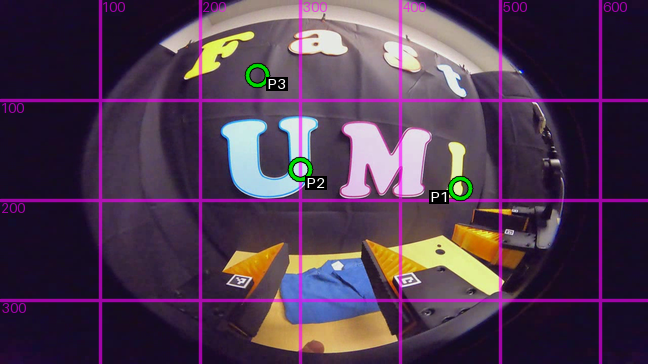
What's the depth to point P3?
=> ~45.3 centimeters
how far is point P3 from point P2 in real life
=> ~47.7 centimeters
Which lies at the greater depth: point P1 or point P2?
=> point P1
